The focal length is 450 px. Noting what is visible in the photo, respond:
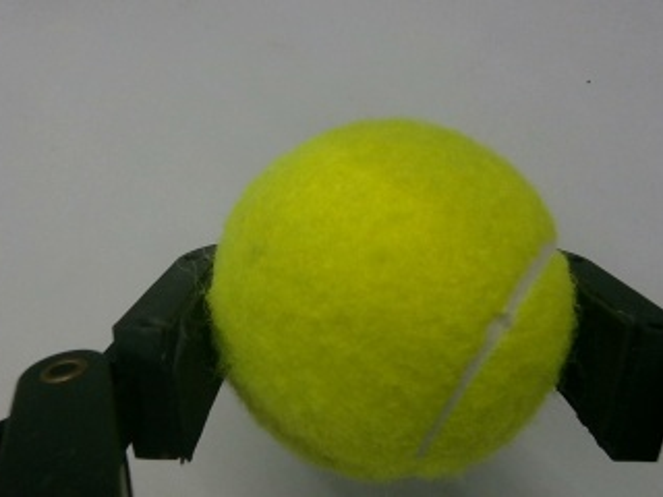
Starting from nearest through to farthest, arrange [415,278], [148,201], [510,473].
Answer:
[415,278], [510,473], [148,201]

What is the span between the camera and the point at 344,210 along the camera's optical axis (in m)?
0.066

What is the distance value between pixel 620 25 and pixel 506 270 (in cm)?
20.9

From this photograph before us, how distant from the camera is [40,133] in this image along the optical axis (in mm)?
196

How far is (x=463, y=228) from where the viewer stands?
65 millimetres

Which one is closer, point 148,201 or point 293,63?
point 148,201

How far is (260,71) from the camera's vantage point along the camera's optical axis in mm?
204

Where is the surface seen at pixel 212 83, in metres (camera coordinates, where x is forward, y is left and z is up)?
(0.203, 0.053, 0.074)

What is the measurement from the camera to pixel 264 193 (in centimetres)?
7.3

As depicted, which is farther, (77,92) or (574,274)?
(77,92)

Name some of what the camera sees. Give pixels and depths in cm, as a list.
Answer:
- yellow tennis ball [390,301]: 6.3 cm

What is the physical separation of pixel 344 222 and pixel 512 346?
31 mm

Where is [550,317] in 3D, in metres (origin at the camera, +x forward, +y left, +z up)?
(0.069, -0.034, -0.011)

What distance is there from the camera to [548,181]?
173 millimetres

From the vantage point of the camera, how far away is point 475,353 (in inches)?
2.51

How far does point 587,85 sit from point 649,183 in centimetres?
5.2

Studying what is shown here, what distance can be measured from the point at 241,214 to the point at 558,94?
17.2 cm

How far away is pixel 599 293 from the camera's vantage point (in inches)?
3.07
